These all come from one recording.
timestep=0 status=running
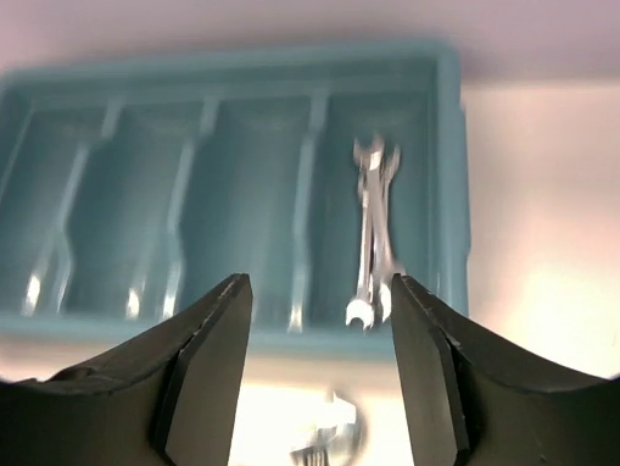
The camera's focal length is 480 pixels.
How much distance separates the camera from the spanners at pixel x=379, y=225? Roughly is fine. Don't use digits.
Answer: Four hundred fifty-three millimetres
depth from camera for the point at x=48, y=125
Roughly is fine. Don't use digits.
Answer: Five hundred seventy-six millimetres
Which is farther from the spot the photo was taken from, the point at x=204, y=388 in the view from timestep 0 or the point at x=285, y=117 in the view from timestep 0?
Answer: The point at x=285, y=117 in the view from timestep 0
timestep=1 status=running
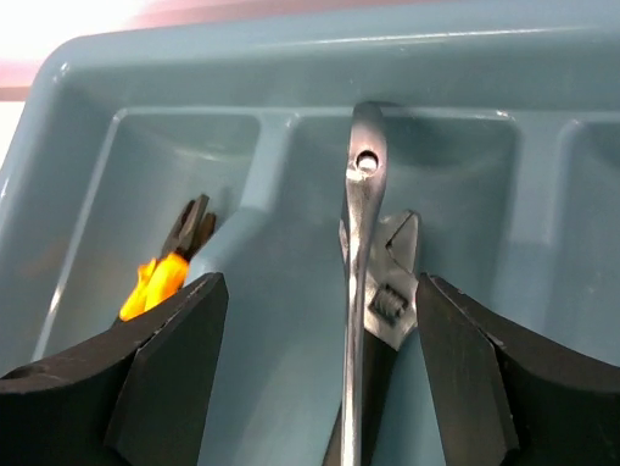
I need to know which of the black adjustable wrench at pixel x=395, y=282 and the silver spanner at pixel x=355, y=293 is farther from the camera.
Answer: The black adjustable wrench
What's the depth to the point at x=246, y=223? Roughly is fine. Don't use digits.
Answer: Two hundred fifteen millimetres
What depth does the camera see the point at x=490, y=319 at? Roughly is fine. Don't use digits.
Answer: One hundred two millimetres
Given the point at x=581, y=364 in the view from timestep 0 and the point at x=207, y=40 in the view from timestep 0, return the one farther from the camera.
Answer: The point at x=207, y=40 in the view from timestep 0
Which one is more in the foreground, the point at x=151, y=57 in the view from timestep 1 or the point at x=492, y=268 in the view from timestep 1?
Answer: The point at x=492, y=268 in the view from timestep 1
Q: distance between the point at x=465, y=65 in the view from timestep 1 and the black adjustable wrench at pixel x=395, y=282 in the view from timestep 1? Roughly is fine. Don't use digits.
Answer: One hundred millimetres
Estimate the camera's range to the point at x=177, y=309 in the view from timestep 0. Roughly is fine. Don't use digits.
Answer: Four hundred thirty millimetres
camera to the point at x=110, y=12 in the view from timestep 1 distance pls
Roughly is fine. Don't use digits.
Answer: Two hundred seventy-four millimetres
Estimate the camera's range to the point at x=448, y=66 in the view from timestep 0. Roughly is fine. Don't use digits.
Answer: Four hundred twenty-one millimetres
